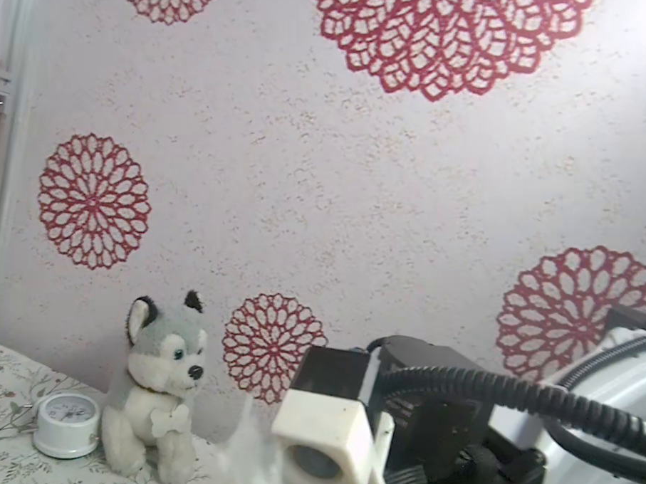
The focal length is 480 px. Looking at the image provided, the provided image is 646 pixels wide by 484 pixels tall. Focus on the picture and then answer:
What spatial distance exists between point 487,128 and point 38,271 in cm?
75.2

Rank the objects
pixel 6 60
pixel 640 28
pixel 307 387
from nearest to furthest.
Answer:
1. pixel 307 387
2. pixel 640 28
3. pixel 6 60

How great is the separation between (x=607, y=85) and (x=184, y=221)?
0.593 m

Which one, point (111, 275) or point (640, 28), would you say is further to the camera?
point (111, 275)

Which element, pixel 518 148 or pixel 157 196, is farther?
pixel 157 196

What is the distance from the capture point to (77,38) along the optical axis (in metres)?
0.747

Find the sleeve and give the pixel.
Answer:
[255,454]

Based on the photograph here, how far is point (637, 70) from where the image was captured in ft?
2.196

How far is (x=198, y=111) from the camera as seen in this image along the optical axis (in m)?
0.734

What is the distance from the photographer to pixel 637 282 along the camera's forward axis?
688 mm

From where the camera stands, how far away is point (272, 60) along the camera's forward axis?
717 millimetres

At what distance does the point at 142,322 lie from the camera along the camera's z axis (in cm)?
58.1

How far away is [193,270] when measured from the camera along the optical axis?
2.481ft

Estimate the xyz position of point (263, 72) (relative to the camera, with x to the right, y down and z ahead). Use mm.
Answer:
(-95, -231, 720)

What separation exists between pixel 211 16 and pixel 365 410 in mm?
695

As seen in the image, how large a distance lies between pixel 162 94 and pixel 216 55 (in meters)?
0.102

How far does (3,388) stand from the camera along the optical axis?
63.5 centimetres

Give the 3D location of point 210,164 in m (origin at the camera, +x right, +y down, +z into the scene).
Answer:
(-0.182, -0.111, 0.740)
